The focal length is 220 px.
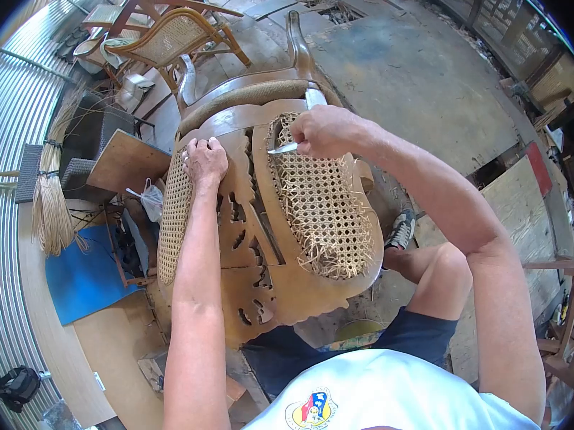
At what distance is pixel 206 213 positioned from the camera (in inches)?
14.28

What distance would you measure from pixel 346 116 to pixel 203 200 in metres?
0.27

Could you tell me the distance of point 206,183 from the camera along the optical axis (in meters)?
0.40

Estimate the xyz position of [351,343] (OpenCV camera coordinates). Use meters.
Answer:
(0.186, 0.360, 0.529)

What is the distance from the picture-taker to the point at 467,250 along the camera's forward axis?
213 mm

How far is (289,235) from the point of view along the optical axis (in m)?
0.41

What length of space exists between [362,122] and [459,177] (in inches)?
5.48

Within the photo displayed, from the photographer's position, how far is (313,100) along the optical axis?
1.615 feet

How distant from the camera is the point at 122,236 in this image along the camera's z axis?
103.2 cm

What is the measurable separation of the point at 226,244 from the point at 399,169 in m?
0.34

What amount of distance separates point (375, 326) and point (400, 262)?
1.024 feet

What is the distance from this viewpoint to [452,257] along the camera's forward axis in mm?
361

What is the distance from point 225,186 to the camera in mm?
448

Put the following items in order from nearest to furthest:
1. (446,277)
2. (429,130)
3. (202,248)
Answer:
1. (202,248)
2. (446,277)
3. (429,130)

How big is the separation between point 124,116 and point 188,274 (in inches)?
53.15

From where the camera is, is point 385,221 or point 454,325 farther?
point 385,221

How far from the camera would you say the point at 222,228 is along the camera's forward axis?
432 millimetres

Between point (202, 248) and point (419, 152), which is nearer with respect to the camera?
point (419, 152)

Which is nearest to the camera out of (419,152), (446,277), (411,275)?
(419,152)

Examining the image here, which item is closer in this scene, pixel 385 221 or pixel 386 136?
pixel 386 136

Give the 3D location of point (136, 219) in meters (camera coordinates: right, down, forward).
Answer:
(-0.929, 0.013, 1.135)

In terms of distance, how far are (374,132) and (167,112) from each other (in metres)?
1.50

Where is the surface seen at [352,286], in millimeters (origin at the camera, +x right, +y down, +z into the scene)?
(122, 132, 385)
